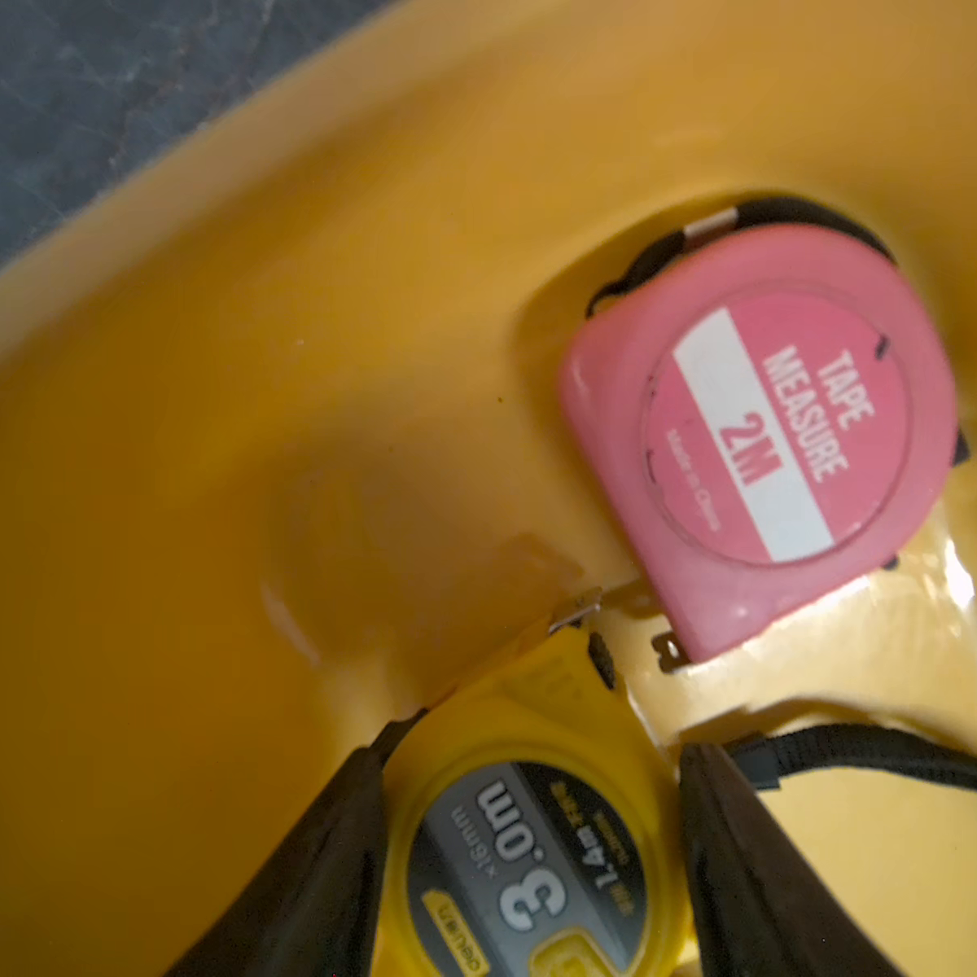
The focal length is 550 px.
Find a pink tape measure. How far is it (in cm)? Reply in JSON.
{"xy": [760, 409], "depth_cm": 8.4}
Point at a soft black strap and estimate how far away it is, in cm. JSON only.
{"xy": [847, 744], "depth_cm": 11.6}
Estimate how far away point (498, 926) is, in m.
0.08
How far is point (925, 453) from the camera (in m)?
0.08
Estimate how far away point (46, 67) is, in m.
0.10
